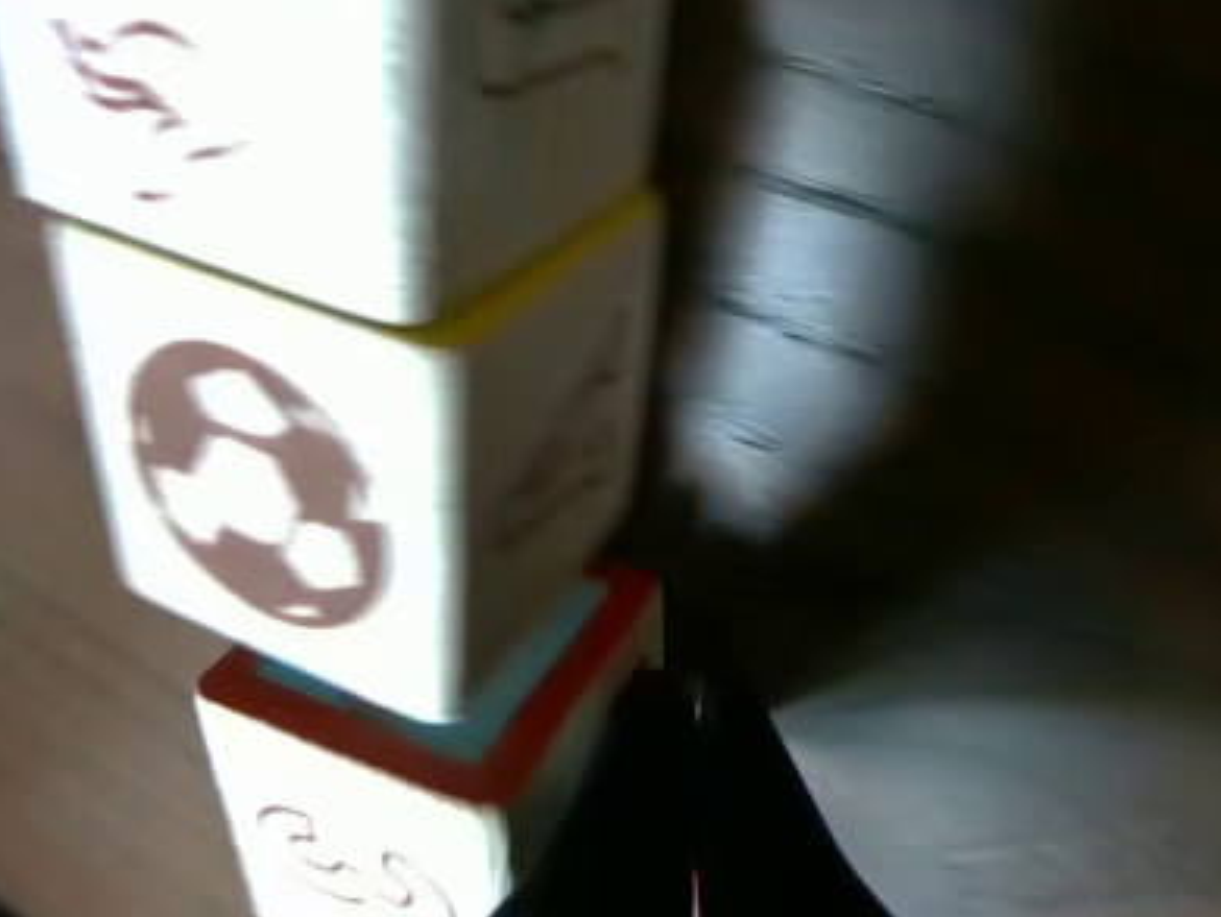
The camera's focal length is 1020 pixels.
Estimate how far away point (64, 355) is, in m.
0.12
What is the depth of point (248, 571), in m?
0.07
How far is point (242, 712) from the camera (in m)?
0.08
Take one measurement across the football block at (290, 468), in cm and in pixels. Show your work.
Real size ~ 3.9 cm
Opposite edges: (99, 479), (634, 450)
Size in the image = sqrt((634 - 99)**2 + (479 - 450)**2) = 536 px
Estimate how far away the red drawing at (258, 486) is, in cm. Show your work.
Real size ~ 2.1 cm
Opposite edges: (139, 367), (373, 602)
Size in the image = sqrt((373 - 139)**2 + (602 - 367)**2) = 332 px
Distance from the camera = focal length * real size / size in the image = 1020 * 2.1 / 332 = 6.5 cm
